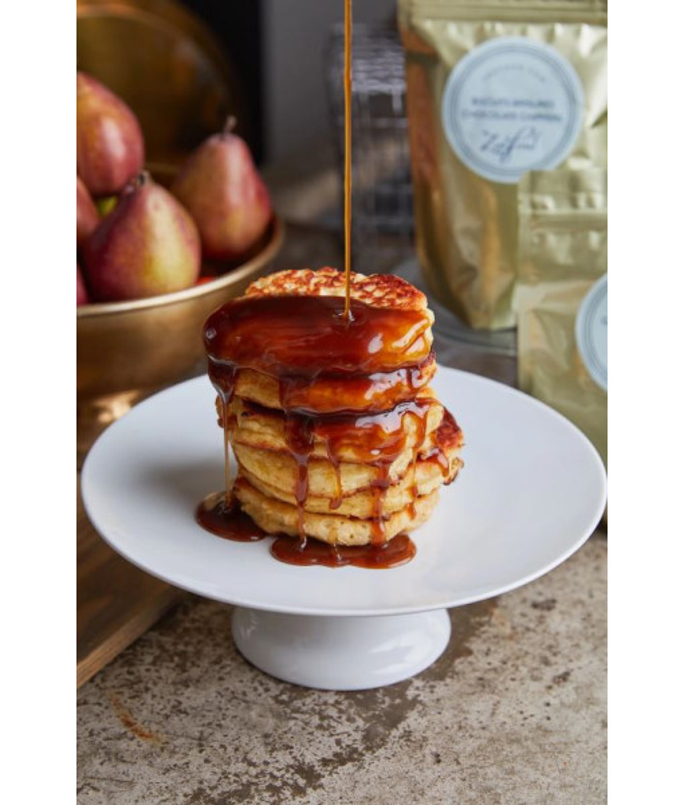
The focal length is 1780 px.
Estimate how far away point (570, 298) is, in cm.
94.9
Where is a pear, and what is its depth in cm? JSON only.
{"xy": [224, 196], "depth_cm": 101.3}
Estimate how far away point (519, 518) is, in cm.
80.6
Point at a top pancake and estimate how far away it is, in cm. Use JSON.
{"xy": [322, 341], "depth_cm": 75.6}
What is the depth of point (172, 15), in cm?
131.8
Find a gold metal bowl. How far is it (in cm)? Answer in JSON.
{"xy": [149, 342], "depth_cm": 94.2}
